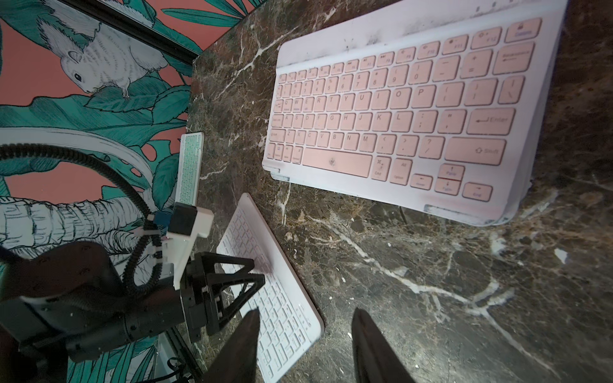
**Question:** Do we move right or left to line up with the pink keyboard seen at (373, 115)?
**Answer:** I'm going with right.

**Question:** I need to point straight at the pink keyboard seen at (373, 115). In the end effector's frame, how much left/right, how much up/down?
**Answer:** Move the gripper 5.7 cm right and 6.5 cm up.

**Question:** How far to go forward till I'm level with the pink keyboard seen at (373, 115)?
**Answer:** 12.7 cm from the fingertips.

